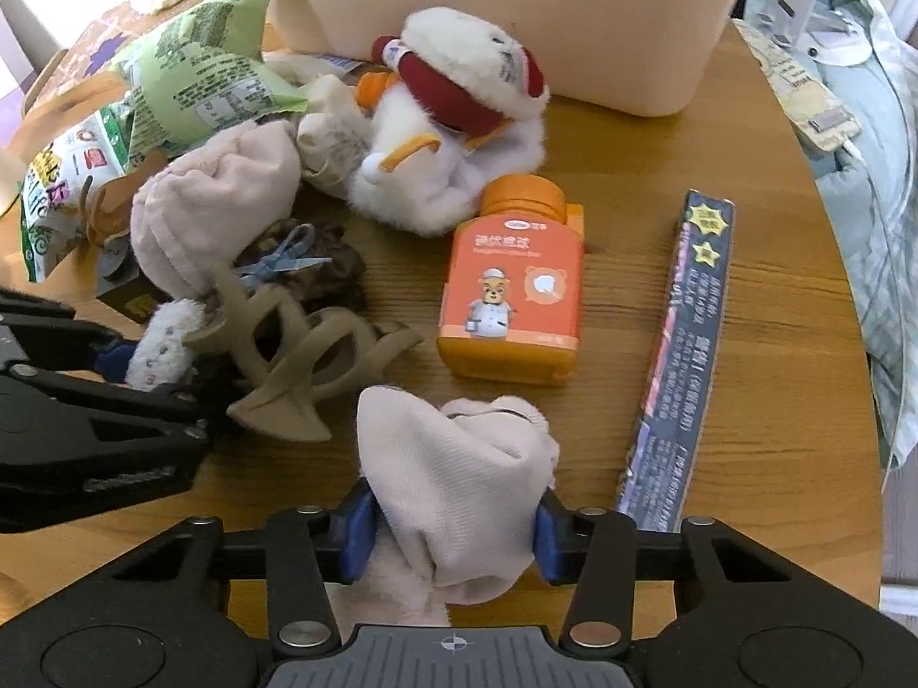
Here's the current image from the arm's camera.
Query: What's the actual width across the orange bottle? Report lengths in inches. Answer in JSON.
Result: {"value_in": 1.8}
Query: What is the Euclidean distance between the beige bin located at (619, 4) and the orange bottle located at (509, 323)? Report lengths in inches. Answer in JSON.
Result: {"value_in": 5.5}
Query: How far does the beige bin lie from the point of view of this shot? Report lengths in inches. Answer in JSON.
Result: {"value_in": 5.8}
